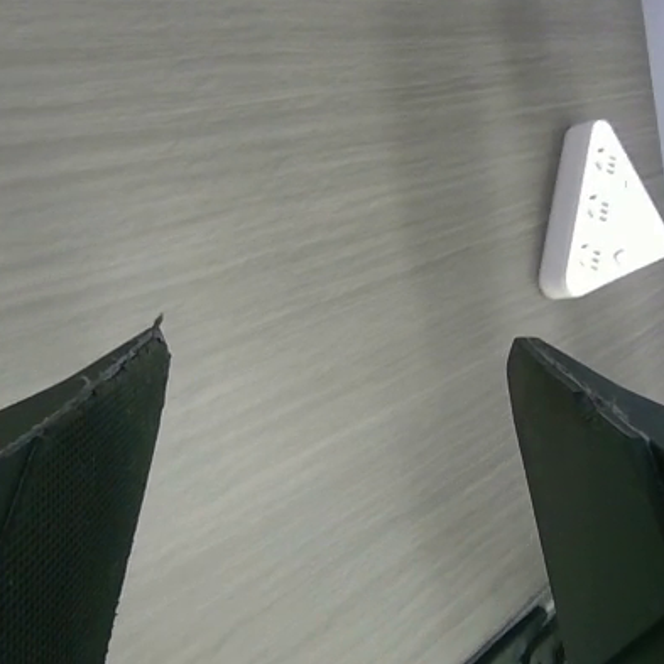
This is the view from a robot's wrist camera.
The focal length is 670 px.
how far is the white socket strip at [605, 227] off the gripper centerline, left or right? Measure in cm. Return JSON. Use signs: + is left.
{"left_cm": -20.4}
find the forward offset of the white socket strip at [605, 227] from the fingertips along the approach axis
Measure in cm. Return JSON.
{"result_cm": 27.9}
